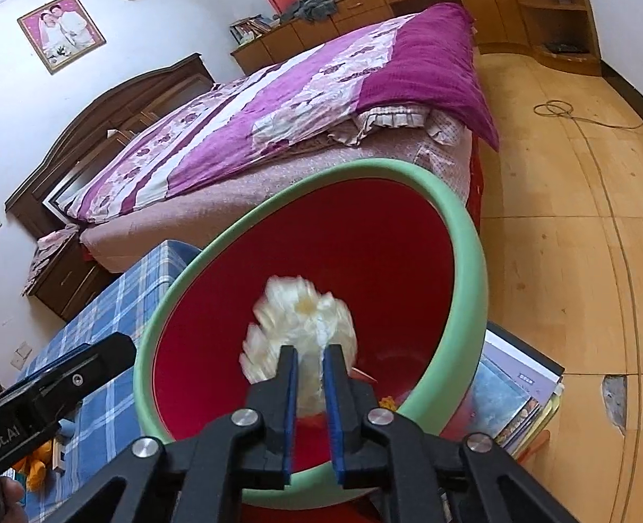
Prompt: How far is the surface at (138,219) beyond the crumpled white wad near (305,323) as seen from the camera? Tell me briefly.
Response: About 92.6cm further away.

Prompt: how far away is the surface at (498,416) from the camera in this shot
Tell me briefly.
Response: 28.5cm, roughly.

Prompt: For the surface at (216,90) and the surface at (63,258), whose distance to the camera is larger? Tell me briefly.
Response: The surface at (216,90), I'd say.

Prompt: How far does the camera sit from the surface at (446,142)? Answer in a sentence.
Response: It's 46.8cm away.

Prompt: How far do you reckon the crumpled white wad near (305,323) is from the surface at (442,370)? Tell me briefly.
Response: 5.8cm or so.

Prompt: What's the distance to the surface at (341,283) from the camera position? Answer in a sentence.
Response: The surface at (341,283) sits about 32.2cm away.

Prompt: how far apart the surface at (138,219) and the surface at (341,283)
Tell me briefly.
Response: roughly 101.7cm

